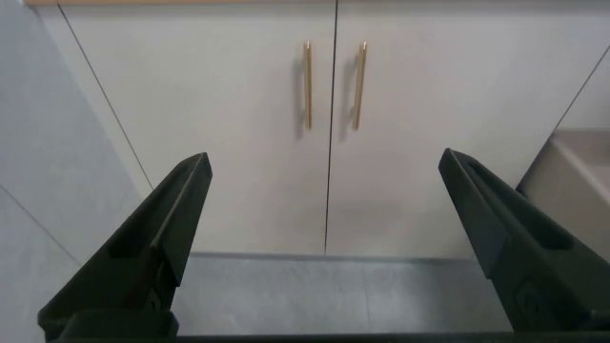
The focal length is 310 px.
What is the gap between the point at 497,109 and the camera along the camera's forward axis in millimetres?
516

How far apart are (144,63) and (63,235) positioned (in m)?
0.310

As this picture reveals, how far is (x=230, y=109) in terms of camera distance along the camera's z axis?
1.768 ft

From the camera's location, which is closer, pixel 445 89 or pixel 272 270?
pixel 445 89

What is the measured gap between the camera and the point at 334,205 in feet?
2.336

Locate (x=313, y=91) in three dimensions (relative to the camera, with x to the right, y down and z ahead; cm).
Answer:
(1.5, -13.6, 50.8)

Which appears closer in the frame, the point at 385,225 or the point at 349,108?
the point at 349,108

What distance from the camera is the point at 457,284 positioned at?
89.5 centimetres

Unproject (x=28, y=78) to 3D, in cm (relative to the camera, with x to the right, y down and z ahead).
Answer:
(-38.7, -13.8, 43.9)

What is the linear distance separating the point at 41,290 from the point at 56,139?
231 mm

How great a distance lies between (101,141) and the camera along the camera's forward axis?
581 mm

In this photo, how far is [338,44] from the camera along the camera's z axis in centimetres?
45.0

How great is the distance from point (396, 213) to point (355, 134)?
25.4 centimetres

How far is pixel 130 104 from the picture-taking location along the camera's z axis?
0.540 meters

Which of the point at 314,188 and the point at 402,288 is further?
the point at 402,288

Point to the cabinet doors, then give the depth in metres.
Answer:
(329,143), 0.584 metres

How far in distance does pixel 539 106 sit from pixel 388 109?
9.68 inches

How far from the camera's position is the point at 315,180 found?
655mm
